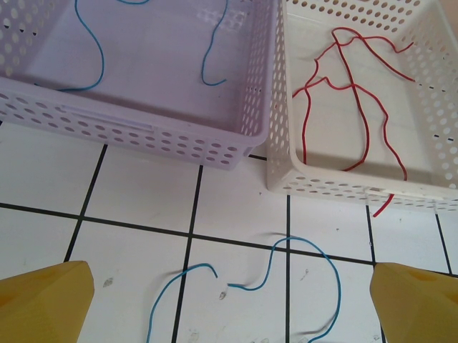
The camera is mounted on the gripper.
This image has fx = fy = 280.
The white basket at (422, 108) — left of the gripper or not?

Nope.

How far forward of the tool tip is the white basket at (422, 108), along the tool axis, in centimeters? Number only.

33.6

